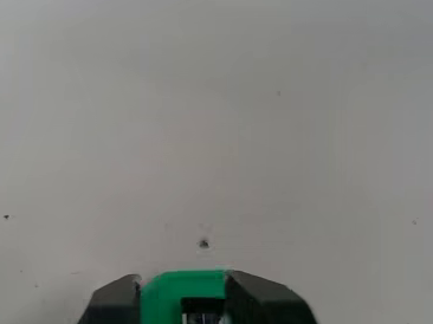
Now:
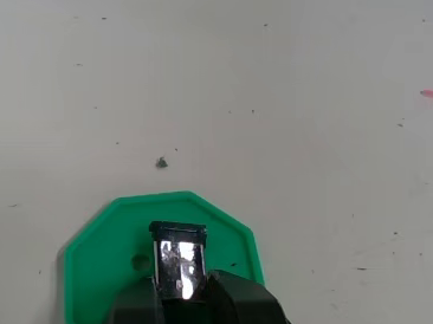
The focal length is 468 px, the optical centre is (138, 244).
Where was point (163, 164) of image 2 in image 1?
[205, 244]
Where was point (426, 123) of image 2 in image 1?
out of view
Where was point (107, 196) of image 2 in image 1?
[154, 269]
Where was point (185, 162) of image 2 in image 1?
[223, 244]
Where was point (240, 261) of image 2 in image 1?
out of view
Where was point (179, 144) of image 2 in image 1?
[218, 227]
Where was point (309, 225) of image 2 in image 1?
[331, 307]
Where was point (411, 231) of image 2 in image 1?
[422, 319]
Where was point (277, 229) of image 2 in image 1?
hidden
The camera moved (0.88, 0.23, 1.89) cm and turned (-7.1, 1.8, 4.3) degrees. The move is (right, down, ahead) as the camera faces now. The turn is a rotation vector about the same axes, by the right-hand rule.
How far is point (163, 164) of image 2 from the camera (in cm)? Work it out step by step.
Same point in image 1: (205, 244)
Lens distortion: small
Without the rotation = (205, 244) rotated by (7.1, -1.8, -4.3) degrees = (188, 181)
Shift in x = 188 - 163 = 25 px
Pixels from centre = 188 - 138 = 50 px
Depth = (focal length * move right - pixels from centre * move ahead) / shift = (468 * 0.88 - 50 * 1.89) / 25 = (411.84 - 94.5) / 25 = 317.34 / 25 = 12.7 cm
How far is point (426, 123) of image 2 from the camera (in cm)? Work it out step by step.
Same point in image 1: out of view, so can't triangulate
Depth ~ 13.7 cm
